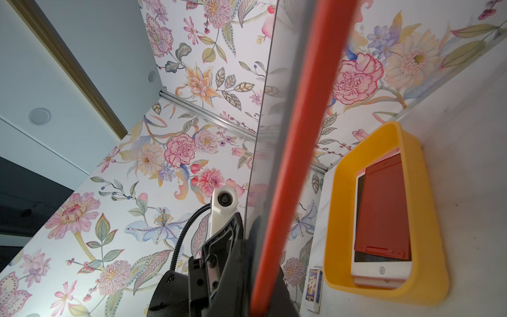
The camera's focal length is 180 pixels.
Looking at the image, is the white-framed tablet seen at (368,266) situated on the gripper's left or right? Use a full sentence. -> Horizontally, the white-framed tablet seen at (368,266) is offset from the gripper to the right.
In the direction the gripper is pointing, how far off is the white-framed tablet seen at (368,266) (m)? Use a full sentence. -> The white-framed tablet seen at (368,266) lies ahead of the gripper tips, along the gripper axis, by 0.180 metres.
